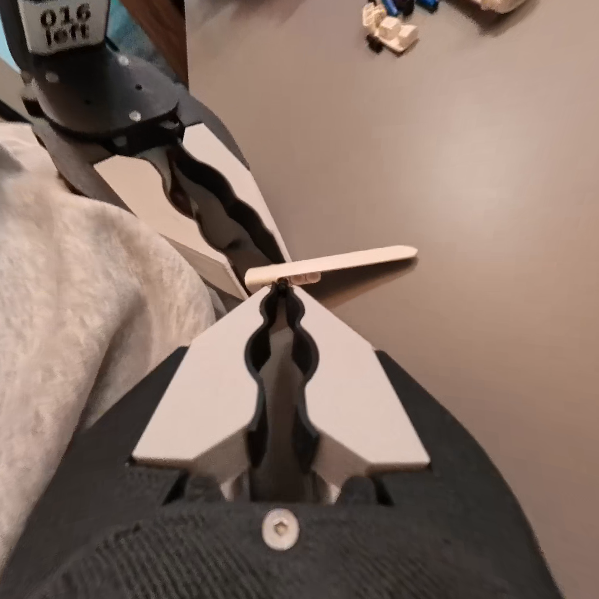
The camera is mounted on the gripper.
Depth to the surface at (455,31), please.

20 centimeters

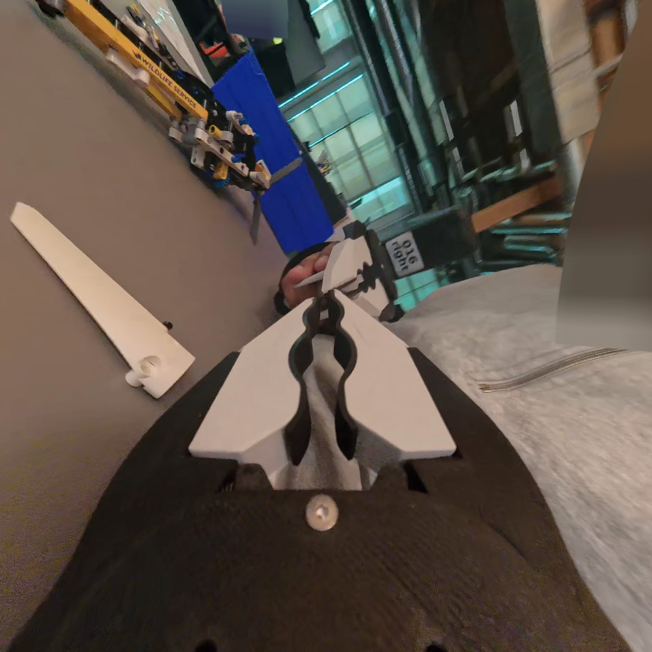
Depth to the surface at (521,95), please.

233 centimeters

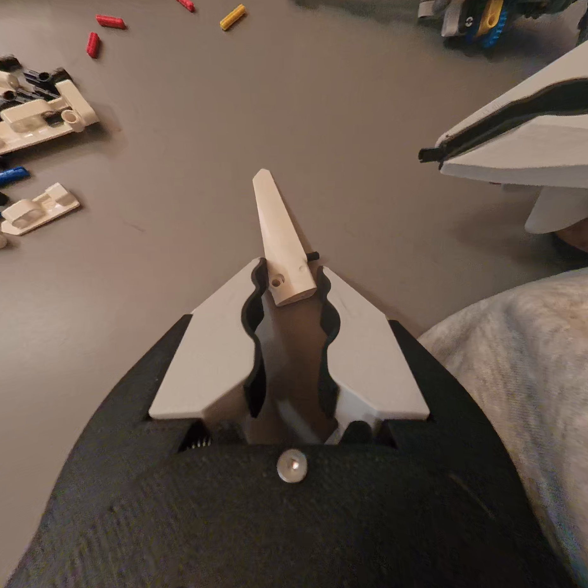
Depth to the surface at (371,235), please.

17 centimeters

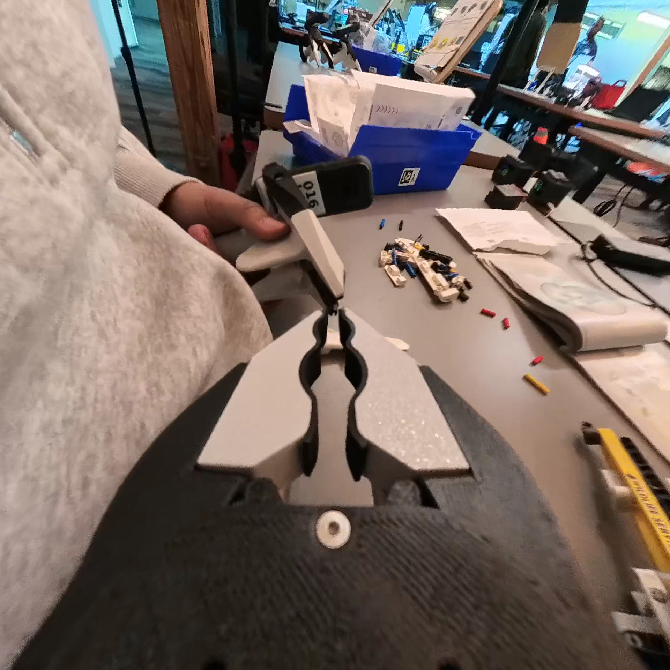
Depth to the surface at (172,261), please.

13 centimeters

